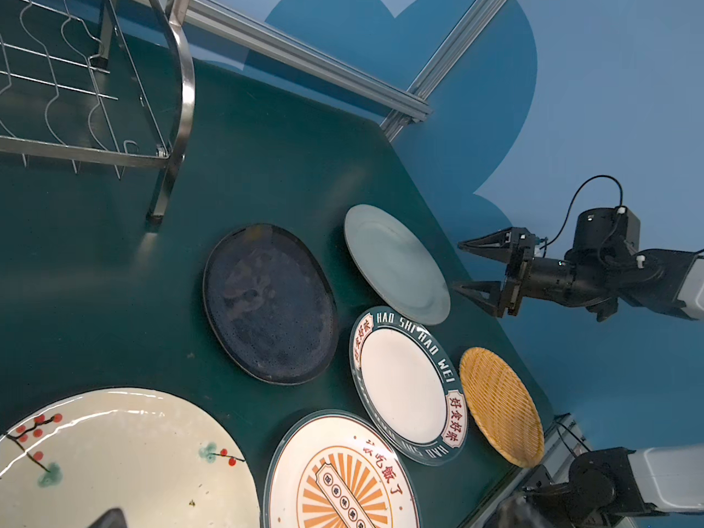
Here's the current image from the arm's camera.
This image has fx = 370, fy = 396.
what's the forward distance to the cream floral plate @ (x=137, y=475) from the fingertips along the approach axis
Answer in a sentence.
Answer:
Along the gripper's pointing direction, the cream floral plate @ (x=137, y=475) lies ahead of the fingertips by 0.126 meters.
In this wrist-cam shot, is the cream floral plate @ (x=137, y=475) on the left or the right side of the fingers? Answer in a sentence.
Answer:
Relative to the end effector, the cream floral plate @ (x=137, y=475) falls on the left.
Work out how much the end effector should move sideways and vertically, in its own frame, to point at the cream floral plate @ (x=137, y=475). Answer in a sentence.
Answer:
The gripper should go 0.123 meters to the left and 0.129 meters down.
